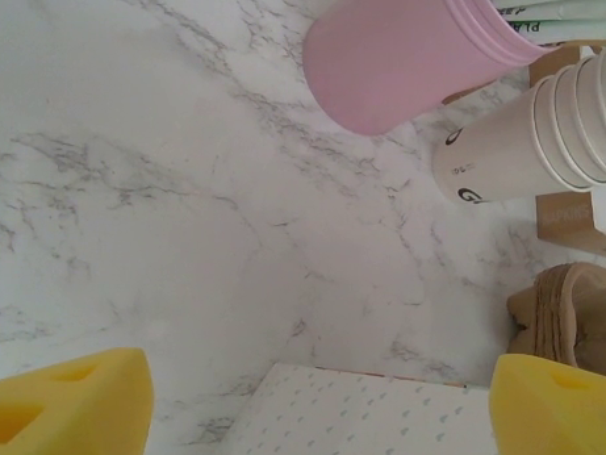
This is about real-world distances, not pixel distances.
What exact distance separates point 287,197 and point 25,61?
17.7 centimetres

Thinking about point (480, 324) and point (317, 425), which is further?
point (480, 324)

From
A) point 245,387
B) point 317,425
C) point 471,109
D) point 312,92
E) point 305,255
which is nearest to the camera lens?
point 317,425

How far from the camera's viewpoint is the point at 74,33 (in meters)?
0.304

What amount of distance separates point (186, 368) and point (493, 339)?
0.273m

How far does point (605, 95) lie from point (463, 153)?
0.399ft

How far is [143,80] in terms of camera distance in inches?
12.63

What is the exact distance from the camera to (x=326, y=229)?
1.223 feet

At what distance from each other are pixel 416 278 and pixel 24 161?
284 mm

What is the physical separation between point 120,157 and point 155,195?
0.030 meters

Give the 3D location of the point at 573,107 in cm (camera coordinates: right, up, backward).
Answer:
(17.1, 7.6, -31.6)

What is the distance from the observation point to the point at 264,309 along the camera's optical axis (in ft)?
1.105

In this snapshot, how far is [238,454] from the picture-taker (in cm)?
27.4

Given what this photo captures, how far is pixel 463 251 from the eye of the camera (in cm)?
44.2

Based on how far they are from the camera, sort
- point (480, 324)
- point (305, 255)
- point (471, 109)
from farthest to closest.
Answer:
point (471, 109) → point (480, 324) → point (305, 255)

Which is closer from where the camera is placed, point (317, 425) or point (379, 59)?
point (317, 425)

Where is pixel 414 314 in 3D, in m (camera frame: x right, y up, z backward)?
(0.088, -0.068, -0.401)

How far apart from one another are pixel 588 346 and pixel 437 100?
0.866 feet

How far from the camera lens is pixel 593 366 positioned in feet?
1.416

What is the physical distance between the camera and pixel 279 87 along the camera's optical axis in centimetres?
37.3

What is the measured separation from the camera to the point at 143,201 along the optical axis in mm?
308

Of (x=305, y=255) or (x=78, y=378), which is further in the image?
(x=305, y=255)

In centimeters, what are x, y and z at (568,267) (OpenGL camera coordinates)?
(21.2, -3.2, -40.2)
